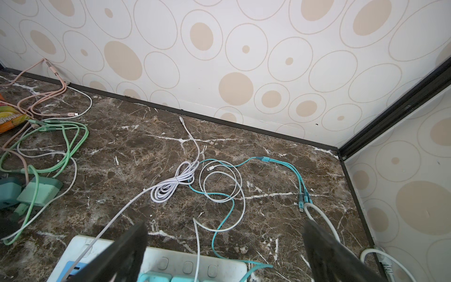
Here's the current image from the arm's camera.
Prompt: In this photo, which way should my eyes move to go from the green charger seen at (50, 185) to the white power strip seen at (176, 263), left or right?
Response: right

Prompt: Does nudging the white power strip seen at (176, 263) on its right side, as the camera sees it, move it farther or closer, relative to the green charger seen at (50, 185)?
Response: closer

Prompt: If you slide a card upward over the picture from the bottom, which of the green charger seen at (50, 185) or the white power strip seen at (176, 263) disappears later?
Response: the green charger

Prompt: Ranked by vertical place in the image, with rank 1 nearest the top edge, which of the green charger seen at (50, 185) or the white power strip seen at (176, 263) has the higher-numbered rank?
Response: the white power strip

